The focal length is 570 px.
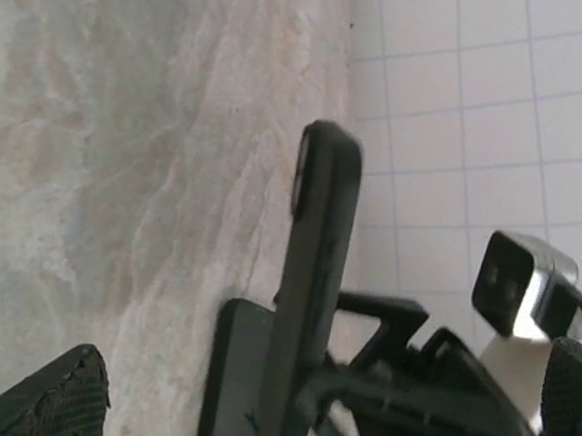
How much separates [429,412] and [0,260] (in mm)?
182

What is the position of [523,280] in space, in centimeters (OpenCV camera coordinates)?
(9.9, 2.7, 23.9)

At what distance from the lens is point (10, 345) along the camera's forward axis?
24.7 cm

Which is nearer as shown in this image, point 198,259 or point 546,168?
point 198,259

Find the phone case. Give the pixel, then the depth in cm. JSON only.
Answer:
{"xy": [322, 249], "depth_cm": 19.7}

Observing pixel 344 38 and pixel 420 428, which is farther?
pixel 344 38

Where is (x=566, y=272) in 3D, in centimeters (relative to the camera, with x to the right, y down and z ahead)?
(11.7, 2.3, 23.7)

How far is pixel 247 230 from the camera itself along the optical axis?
1.392ft

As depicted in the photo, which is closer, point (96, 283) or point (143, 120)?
point (96, 283)

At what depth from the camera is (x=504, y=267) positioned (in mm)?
256

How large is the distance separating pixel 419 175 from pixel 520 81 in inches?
6.26

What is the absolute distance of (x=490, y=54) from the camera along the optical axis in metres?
0.641

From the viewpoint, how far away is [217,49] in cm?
39.3

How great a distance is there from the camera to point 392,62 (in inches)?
27.29

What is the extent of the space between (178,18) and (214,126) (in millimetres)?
75

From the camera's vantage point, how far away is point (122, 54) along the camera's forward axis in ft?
1.010

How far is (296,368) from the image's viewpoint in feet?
0.664

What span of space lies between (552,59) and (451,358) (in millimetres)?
480
